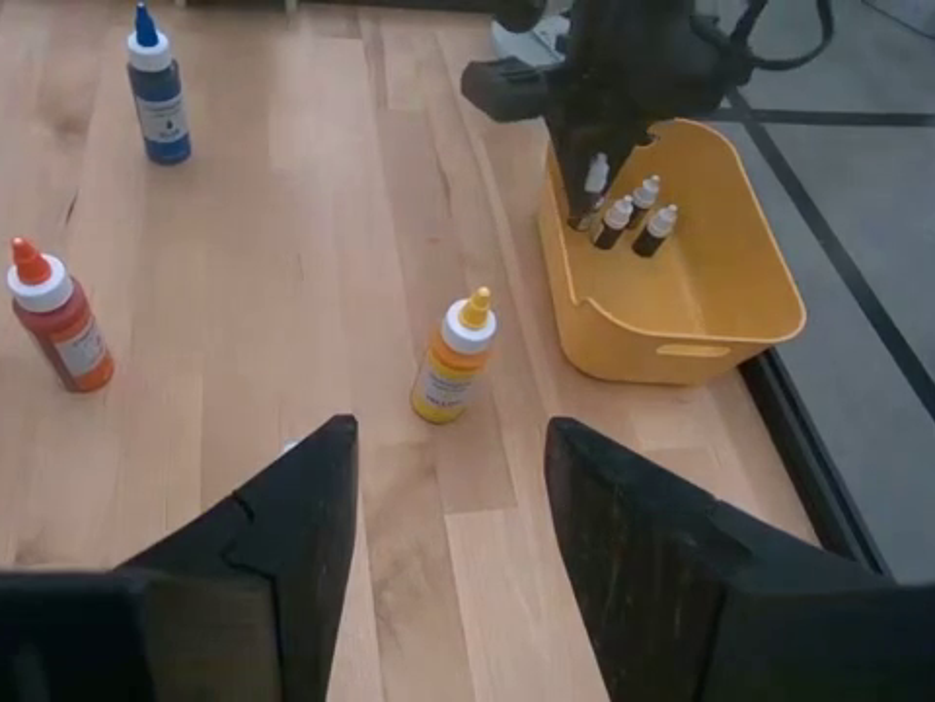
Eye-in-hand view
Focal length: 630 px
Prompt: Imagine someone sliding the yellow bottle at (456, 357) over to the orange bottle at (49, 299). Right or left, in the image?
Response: left

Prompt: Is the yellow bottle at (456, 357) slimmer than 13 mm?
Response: nope

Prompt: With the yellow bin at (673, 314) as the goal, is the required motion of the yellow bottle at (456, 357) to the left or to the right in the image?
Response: right

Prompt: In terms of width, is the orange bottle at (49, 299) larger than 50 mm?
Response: nope

